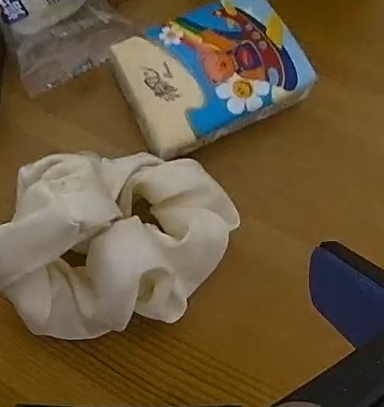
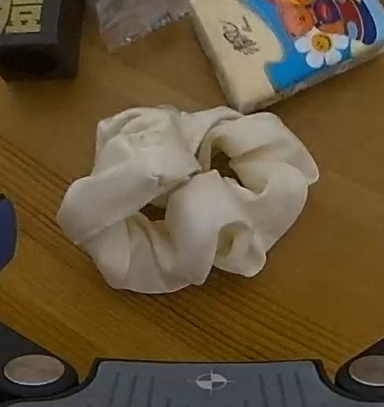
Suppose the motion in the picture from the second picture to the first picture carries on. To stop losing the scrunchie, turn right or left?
left
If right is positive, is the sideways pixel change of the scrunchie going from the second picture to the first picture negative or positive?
negative
